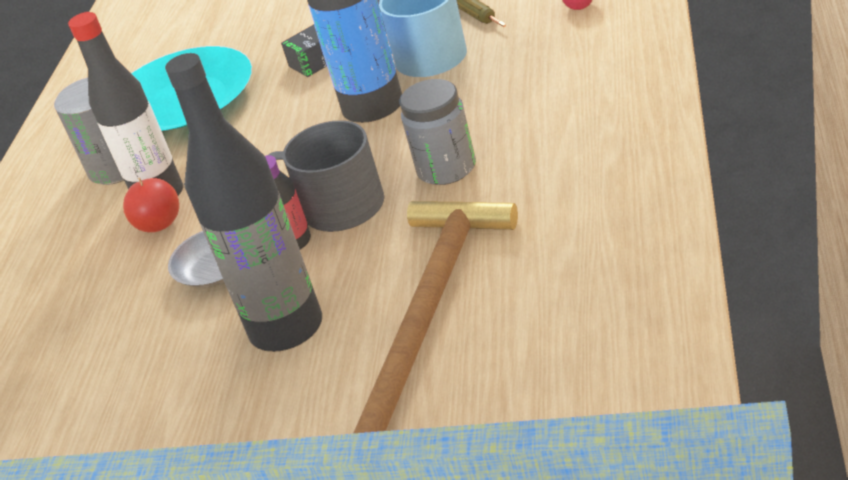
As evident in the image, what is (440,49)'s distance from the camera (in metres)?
1.498

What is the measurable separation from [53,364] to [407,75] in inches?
21.75

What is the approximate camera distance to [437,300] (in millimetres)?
1177

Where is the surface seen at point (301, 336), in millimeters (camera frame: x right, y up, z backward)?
(-116, -92, -1189)

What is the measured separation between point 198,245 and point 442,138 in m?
0.284

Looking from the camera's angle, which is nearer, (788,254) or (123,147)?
(123,147)

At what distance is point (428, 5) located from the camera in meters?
1.554

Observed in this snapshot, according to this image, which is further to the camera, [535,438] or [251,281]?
[251,281]

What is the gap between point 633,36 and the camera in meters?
1.486

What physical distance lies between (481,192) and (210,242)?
321 millimetres

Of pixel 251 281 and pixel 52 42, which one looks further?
pixel 52 42

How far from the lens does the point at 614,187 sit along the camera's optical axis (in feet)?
4.177

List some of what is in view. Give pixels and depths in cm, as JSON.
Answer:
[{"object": "bottle", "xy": [122, 109], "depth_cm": 134.4}, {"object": "jar", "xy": [437, 132], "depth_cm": 129.0}]

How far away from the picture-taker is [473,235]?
1.263 metres

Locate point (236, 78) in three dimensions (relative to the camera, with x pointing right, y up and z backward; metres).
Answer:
(-0.238, 0.205, -1.591)

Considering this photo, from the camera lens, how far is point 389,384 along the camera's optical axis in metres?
1.091

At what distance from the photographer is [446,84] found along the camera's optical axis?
1307 millimetres

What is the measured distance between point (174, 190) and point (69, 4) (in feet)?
9.522
